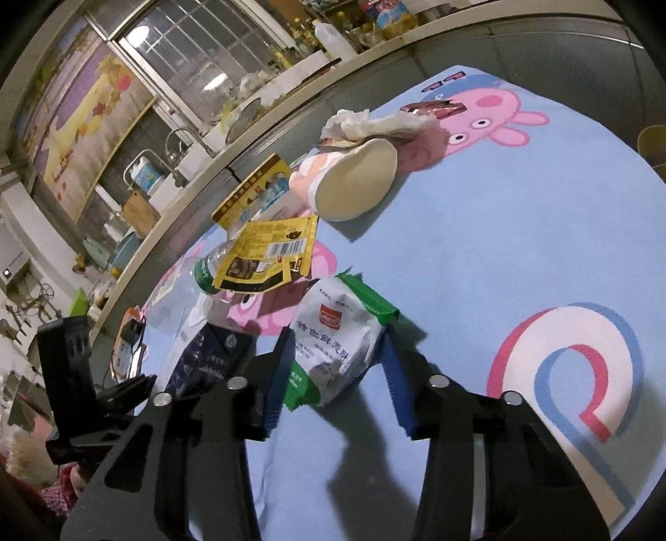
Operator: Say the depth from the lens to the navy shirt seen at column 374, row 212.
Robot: not visible
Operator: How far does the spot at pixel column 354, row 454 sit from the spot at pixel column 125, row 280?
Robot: about 120.5 cm
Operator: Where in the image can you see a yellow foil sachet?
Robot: column 266, row 254
